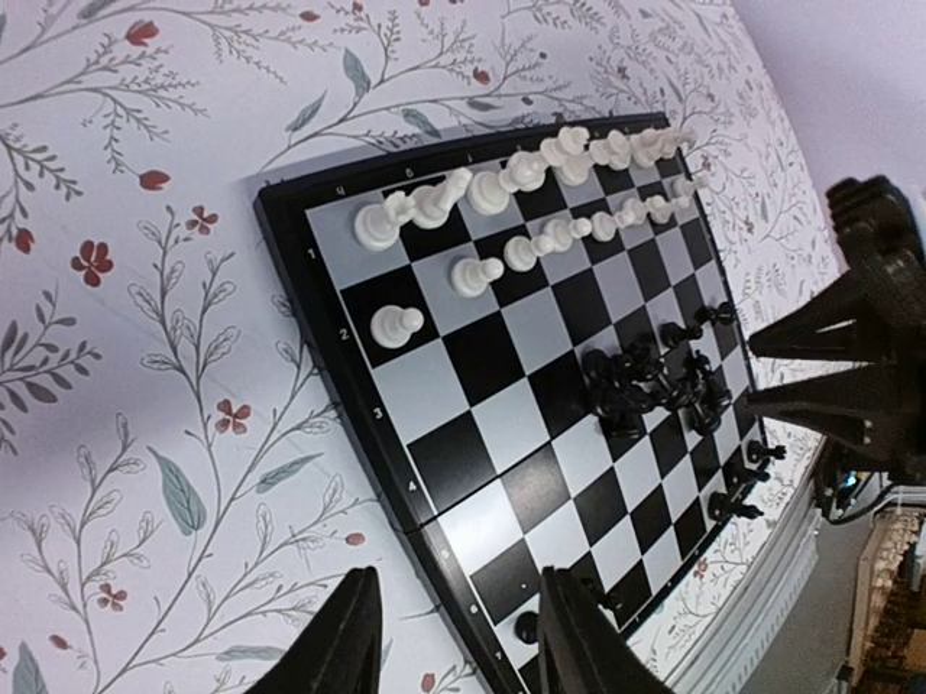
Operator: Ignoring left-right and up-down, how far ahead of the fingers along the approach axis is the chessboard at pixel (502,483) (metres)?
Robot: 0.095 m
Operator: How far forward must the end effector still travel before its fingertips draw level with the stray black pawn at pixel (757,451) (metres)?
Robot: 0.181 m
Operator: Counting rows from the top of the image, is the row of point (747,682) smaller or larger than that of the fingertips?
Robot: larger
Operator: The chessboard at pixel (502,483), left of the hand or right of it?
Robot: right
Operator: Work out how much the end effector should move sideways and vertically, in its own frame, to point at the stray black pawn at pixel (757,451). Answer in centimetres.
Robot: right by 21.5 cm and down by 11.8 cm
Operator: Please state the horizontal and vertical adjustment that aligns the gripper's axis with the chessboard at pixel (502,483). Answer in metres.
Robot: right by 0.018 m and down by 0.055 m
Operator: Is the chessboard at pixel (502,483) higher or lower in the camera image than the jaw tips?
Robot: higher
